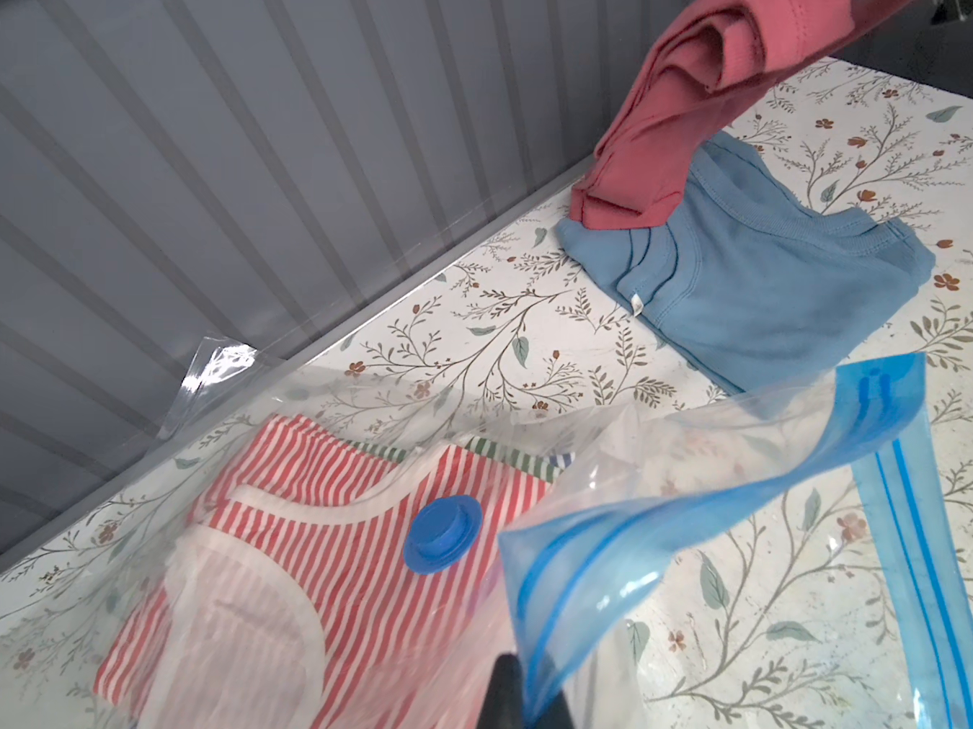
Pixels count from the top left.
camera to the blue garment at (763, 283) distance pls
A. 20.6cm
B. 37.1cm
B

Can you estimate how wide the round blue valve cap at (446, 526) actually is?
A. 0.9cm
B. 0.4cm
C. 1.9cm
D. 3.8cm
D

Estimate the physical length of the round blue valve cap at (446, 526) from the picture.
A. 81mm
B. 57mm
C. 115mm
B

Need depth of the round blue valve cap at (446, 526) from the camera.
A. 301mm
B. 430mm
A

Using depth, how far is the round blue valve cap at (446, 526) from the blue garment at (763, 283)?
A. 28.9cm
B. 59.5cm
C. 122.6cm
A

